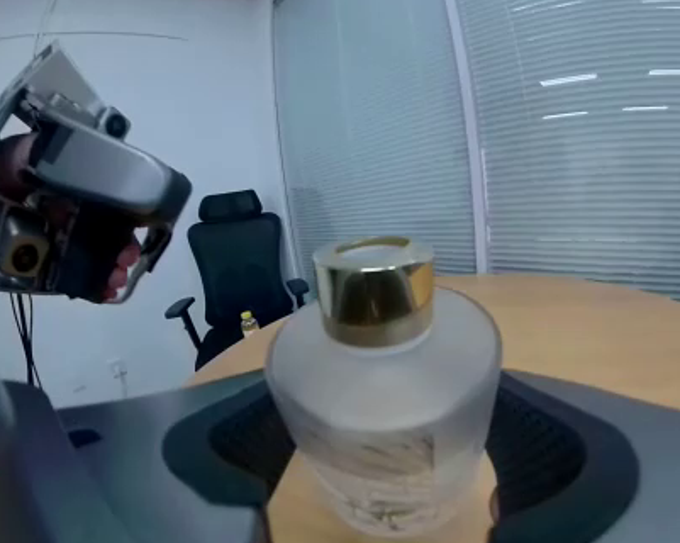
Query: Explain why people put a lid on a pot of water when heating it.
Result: A lid traps heat and steam, so the water boils faster.
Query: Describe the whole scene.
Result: A frosted glass bottle with a shiny gold collar stands between the dark gripper jaws, above a light wooden table. Behind it are a black office chair, a small bottle with a yellow cap, a white wall and glass panels with blinds. At the upper left, a hand holds a grey and black device fitted with cameras.
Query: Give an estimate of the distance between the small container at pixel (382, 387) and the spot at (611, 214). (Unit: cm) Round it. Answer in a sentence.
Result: As the crow flies, the small container at pixel (382, 387) to the spot at (611, 214) is 80 cm.
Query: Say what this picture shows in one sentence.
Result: A close-up view of a frosted bottle with a gold top between gripper jaws at a wooden table in an office-like room.
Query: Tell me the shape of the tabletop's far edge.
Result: Curved, rounded
